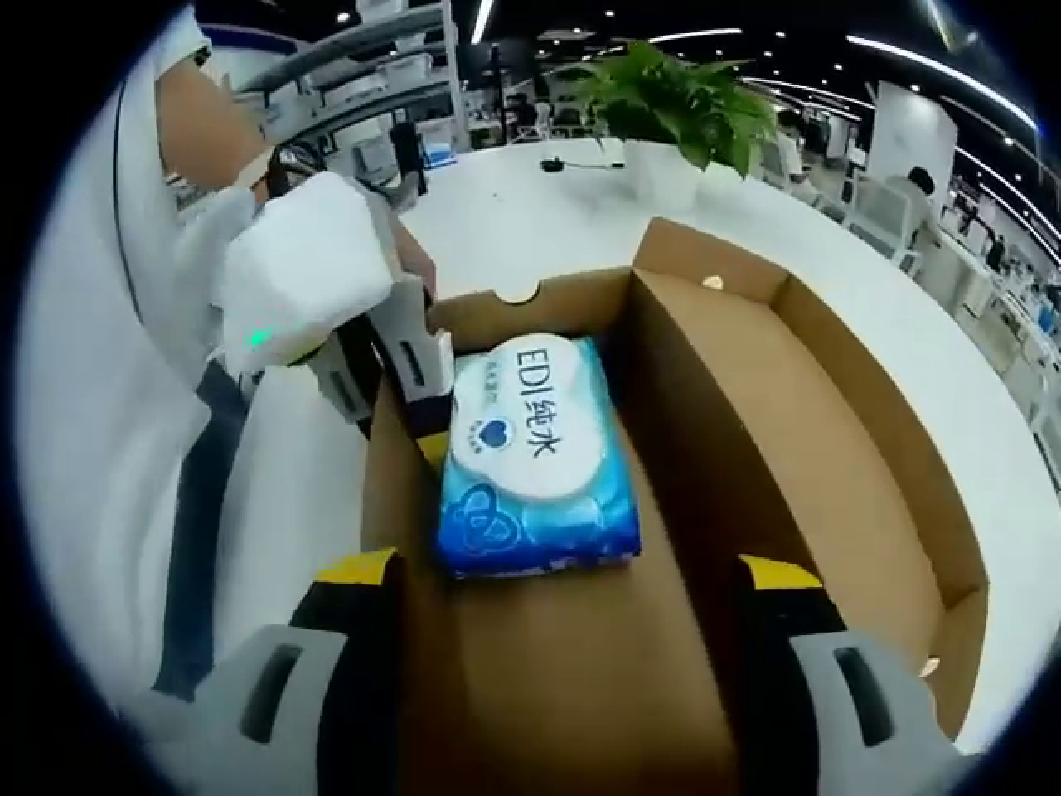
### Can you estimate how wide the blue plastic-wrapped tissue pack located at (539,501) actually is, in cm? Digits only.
8.6

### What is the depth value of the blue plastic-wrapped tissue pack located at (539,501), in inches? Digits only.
5.8

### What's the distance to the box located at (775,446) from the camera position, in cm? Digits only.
12.3

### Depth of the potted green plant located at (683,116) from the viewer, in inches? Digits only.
14.9

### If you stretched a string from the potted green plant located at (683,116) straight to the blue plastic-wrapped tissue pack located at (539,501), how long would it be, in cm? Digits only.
57.9

